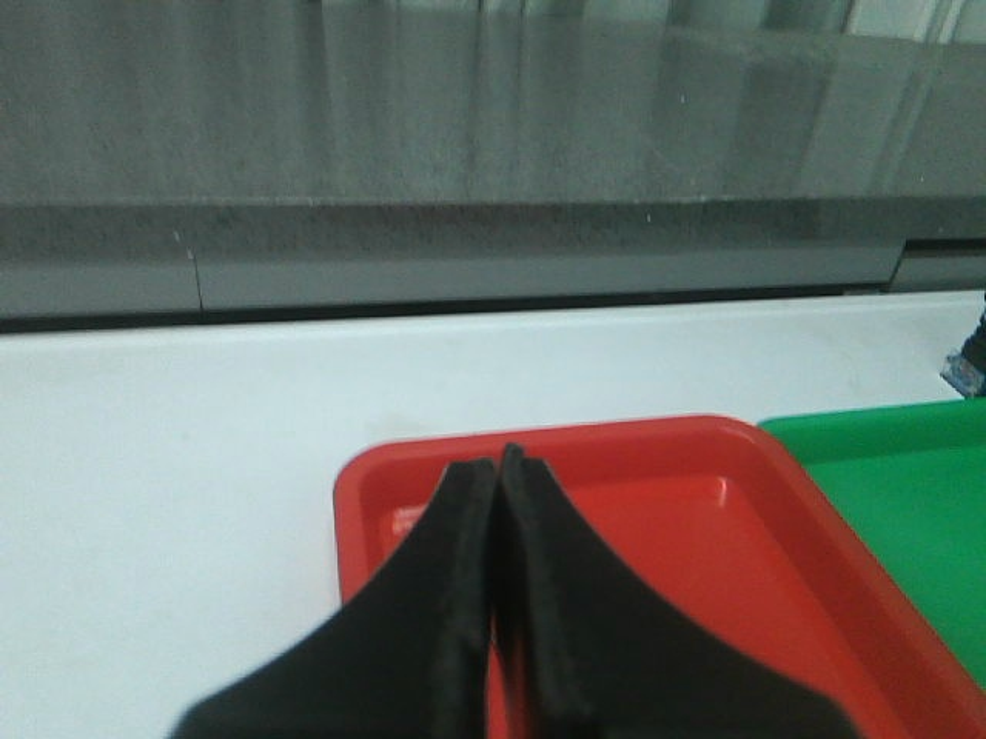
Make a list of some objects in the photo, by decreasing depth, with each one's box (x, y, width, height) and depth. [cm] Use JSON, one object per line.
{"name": "green plastic tray", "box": [761, 399, 225, 291], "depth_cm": 47.7}
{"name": "red plastic tray", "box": [336, 417, 650, 322], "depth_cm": 44.0}

